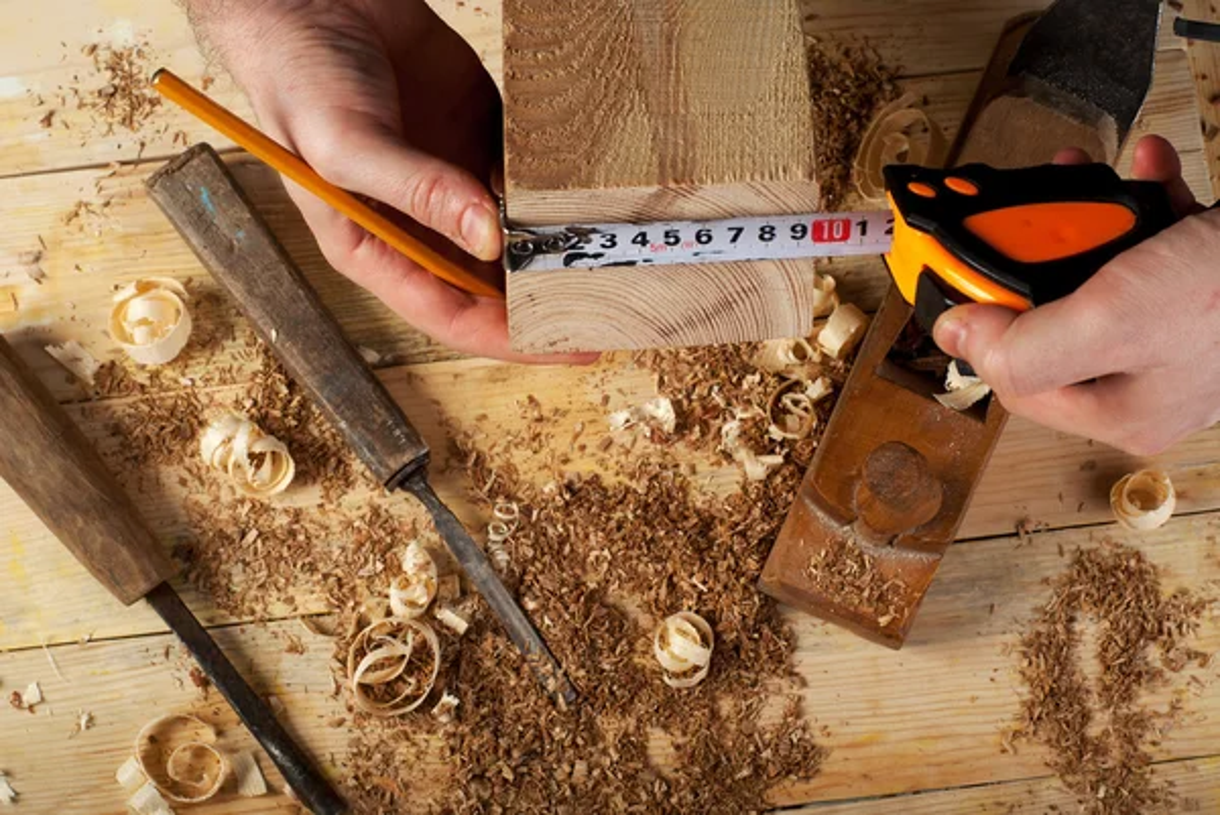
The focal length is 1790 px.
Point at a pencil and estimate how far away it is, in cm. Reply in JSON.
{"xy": [316, 183], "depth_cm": 57.9}
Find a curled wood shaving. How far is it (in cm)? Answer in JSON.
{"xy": [897, 145], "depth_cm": 70.2}
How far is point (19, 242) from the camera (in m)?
0.71
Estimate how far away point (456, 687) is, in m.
0.68
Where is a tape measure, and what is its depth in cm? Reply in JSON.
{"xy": [913, 238], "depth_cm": 54.7}
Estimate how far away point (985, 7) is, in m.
0.73
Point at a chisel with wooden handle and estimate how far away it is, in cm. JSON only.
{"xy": [326, 364], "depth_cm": 67.1}
